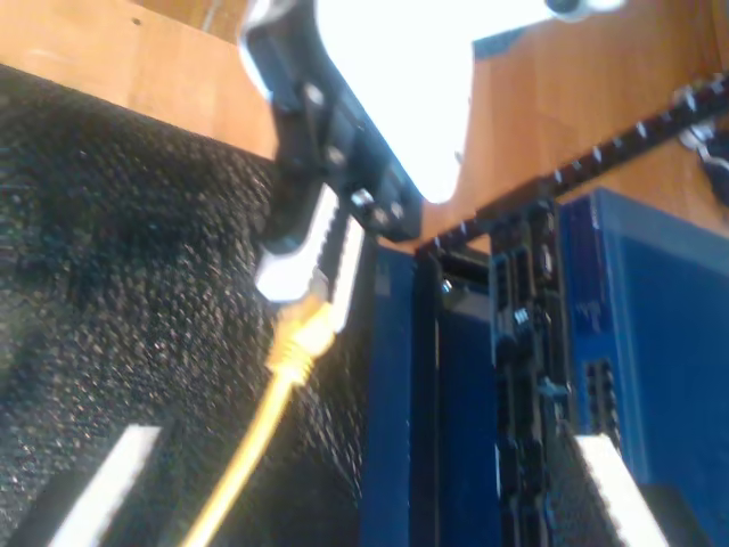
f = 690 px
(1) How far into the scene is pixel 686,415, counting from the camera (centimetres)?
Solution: 55.7 centimetres
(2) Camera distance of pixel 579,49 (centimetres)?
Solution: 246.2 centimetres
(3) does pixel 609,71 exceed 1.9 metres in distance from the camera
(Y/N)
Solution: Y
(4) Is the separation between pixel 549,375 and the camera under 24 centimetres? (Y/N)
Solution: N
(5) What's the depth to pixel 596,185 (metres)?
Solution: 0.627 metres
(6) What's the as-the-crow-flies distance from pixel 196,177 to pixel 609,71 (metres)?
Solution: 2.286 metres
